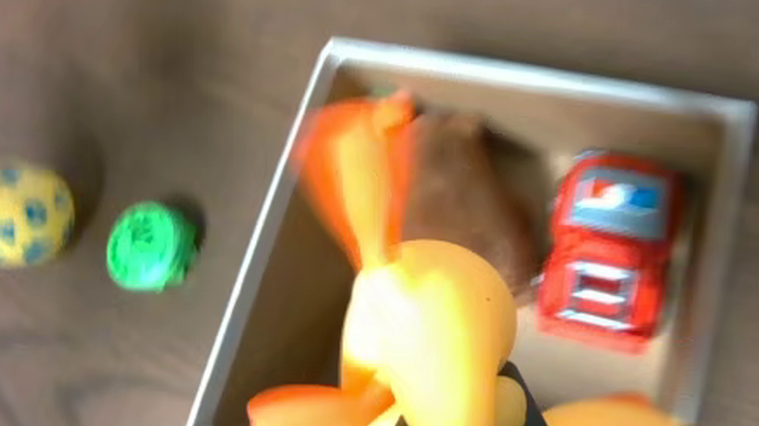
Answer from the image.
- A list sorted from nearest to farthest from the camera puts the ball before the red toy truck. Is that order wrong or correct?
- Wrong.
- Would it be wrong to say the part of the box seen at (558, 111) is in the right half of the picture?
- No.
- With the camera held level facing south, which way from centre lies the red toy truck, east or west?
- West.
- Of left or right, which half of the picture contains the red toy truck?
- Right.
- Suppose the ball is dragged straight away from the brown plush toy. Which way does it move in the camera's view, left or right?
- Left.
- In a mirrored copy of this image, which would be further left, the ball or the brown plush toy?
- The brown plush toy.
